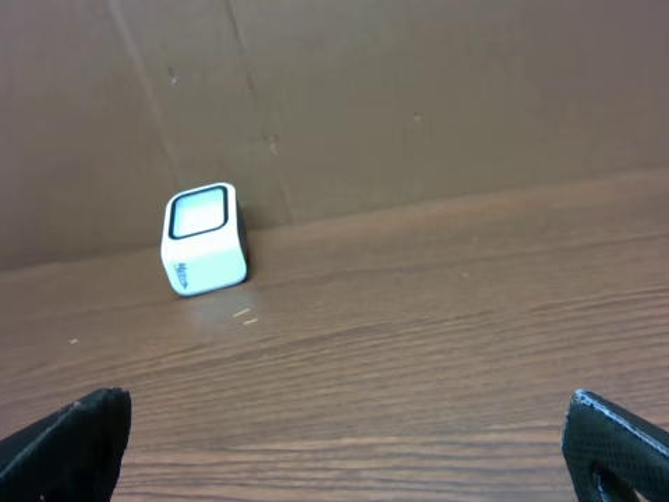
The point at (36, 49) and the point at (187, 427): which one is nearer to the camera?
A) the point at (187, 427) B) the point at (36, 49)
A
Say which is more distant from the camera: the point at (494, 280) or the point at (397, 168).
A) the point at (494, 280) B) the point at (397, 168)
B
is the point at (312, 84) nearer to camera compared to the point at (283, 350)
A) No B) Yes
A
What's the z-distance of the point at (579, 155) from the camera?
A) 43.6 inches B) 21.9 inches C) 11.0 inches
B
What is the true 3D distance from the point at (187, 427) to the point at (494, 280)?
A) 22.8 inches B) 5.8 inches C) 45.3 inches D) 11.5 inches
D
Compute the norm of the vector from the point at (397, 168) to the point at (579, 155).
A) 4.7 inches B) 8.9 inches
B
